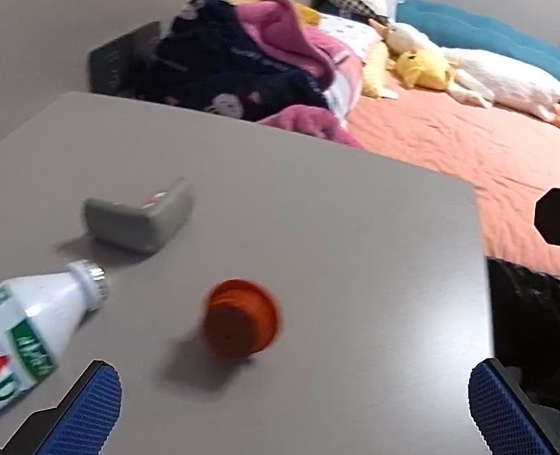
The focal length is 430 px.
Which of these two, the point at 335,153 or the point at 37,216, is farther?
the point at 335,153

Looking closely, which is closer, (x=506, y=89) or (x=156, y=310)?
(x=156, y=310)

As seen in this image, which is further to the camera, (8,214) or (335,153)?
(335,153)

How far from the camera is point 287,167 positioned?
39.8cm

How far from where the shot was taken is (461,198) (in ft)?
1.31

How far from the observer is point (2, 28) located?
338 millimetres

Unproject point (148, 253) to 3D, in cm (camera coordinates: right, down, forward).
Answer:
(-9.4, 1.8, 29.6)

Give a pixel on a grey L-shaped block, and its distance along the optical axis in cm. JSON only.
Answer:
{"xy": [142, 220], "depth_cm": 27.9}

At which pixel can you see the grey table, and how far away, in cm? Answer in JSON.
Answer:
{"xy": [310, 202], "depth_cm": 36.2}

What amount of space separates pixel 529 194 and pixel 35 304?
43.69 inches

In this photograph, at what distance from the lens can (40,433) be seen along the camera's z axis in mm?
74

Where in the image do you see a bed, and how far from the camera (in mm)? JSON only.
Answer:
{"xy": [504, 139], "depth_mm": 1195}

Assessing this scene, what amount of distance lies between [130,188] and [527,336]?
1.684 feet

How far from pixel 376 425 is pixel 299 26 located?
20.45 inches

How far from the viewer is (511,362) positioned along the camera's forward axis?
20.66 inches

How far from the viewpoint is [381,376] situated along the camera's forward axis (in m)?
0.24

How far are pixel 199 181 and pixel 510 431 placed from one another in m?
0.32

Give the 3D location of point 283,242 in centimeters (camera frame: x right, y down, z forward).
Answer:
(0.3, 1.1, 32.1)

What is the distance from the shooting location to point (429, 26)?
1644 mm

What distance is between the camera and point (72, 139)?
0.40m
